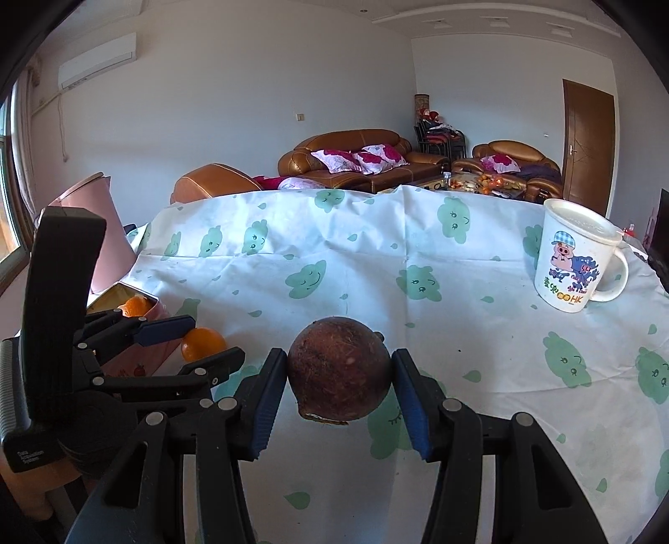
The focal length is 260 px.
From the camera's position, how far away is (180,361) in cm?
19.8

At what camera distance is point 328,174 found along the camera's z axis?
2184mm

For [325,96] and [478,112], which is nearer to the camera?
[325,96]

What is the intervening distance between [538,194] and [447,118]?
220.3cm

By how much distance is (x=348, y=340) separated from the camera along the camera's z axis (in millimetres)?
105

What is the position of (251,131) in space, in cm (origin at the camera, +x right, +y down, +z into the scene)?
(-88.6, -160.9, 217.0)

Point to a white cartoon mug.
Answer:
(578, 260)

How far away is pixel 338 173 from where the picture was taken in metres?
2.210

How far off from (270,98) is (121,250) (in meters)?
2.632

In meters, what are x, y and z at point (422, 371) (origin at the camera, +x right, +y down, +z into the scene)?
(0.060, 0.059, 0.169)

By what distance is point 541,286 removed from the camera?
214 millimetres

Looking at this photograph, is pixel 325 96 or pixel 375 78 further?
pixel 375 78

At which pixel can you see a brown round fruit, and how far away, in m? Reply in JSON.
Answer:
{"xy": [340, 374], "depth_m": 0.098}

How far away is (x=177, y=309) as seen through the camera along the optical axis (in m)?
0.258

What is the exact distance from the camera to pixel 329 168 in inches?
88.95

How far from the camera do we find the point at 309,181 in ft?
4.855

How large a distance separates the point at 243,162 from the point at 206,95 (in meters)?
0.846

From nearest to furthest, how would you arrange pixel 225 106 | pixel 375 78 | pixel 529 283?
pixel 529 283
pixel 225 106
pixel 375 78

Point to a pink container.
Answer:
(115, 245)

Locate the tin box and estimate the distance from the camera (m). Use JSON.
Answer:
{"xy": [148, 356], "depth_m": 0.181}

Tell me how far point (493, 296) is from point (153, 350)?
0.333m
